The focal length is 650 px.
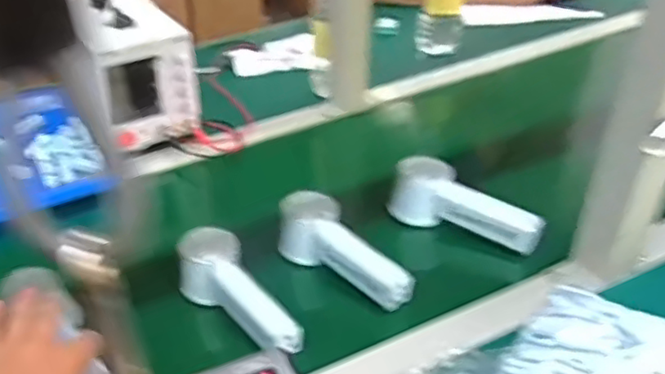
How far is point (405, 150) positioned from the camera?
3.800 ft

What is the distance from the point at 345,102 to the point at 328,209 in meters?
0.359

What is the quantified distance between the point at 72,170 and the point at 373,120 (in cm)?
51.9

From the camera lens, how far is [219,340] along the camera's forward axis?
66.2cm

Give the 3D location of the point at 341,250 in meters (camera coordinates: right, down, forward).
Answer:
(0.006, 0.062, 0.639)

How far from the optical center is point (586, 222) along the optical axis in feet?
2.144

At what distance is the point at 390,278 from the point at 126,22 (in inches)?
21.10

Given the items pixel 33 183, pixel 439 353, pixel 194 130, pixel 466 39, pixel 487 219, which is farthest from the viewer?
pixel 466 39

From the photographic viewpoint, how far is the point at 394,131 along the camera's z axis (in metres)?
1.146

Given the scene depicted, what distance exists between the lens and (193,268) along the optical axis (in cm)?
60.5

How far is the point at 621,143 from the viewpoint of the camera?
0.604 metres

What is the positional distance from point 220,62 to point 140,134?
32.3cm

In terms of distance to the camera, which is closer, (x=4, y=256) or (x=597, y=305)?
(x=597, y=305)

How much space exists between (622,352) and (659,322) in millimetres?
41

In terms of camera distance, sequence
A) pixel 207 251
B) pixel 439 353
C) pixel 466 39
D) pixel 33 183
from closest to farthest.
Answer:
pixel 439 353
pixel 207 251
pixel 33 183
pixel 466 39

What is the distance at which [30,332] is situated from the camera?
453 mm

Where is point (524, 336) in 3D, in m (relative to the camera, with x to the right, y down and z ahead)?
(0.149, 0.120, 0.545)

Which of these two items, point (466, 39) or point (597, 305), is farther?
point (466, 39)

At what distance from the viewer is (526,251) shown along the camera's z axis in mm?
688

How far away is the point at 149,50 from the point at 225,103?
257 millimetres

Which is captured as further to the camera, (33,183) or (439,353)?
(33,183)

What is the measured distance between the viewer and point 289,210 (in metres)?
0.662

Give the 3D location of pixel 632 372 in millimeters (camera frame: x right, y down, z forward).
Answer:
(214, 137, 511)
